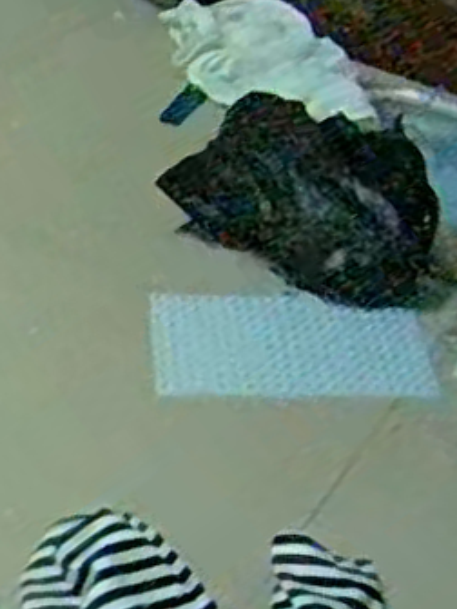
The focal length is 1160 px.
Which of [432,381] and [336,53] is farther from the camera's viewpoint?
[336,53]

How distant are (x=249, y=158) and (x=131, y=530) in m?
0.428

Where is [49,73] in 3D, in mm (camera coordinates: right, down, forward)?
(-203, -263, 1298)

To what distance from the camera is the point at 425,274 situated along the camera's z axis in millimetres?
1030

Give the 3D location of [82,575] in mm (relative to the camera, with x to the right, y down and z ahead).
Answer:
(-91, 168, 723)

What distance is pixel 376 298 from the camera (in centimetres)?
105.3

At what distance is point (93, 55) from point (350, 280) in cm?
44.7

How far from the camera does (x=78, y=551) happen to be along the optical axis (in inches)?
28.64

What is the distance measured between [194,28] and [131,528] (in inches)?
29.02

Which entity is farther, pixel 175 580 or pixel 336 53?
pixel 336 53

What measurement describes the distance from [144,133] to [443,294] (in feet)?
1.374

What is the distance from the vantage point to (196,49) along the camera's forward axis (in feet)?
4.232

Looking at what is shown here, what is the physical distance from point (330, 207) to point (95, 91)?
0.391m

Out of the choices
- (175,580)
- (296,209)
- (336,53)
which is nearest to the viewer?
(175,580)

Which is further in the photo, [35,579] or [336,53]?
[336,53]

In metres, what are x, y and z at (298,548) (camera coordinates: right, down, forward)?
(0.045, 0.159, 0.769)

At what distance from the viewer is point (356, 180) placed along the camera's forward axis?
38.85 inches

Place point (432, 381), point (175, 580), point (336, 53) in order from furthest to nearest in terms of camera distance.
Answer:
point (336, 53), point (432, 381), point (175, 580)

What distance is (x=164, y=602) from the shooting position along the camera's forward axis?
726 mm

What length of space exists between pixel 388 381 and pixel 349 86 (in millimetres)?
404

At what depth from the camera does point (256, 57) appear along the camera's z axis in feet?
4.105

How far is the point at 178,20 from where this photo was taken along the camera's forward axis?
1.366 metres

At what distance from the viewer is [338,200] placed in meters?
1.009
